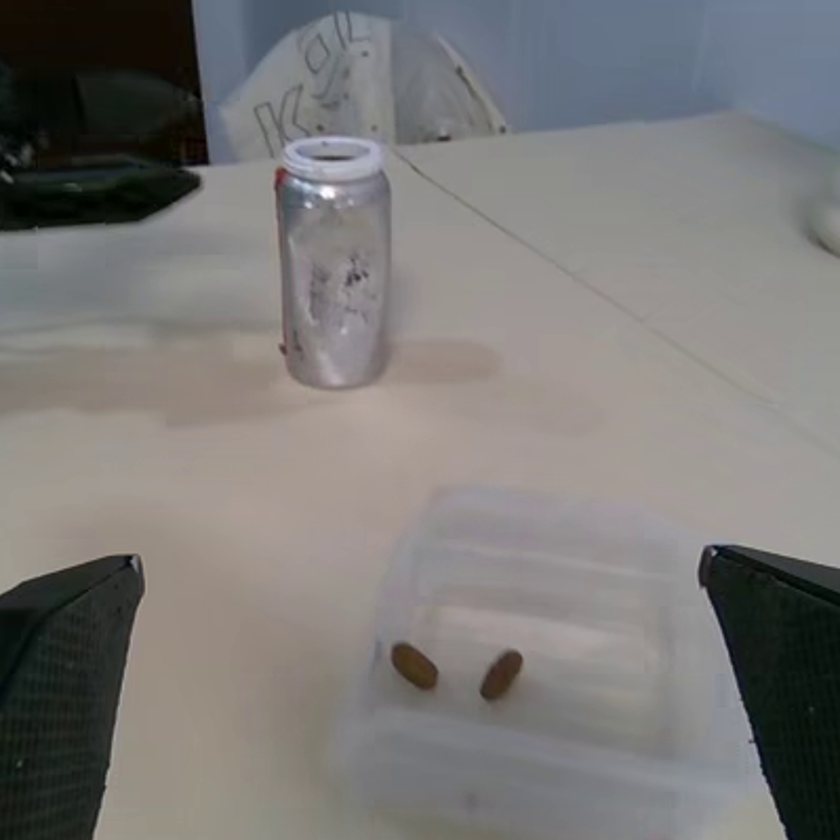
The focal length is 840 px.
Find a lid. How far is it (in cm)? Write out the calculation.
Pixel: (321, 158)
Edges: (283, 160), (382, 160)
Apparent size = 382 − 283 = 99 px
Physical size ≈ 4.3 cm
Depth = focal length × physical size ÷ apparent size = 840 × 4.3 ÷ 99 = 36.5 cm
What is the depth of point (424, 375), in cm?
42.1
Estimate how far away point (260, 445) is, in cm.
36.8
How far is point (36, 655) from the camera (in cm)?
7.2
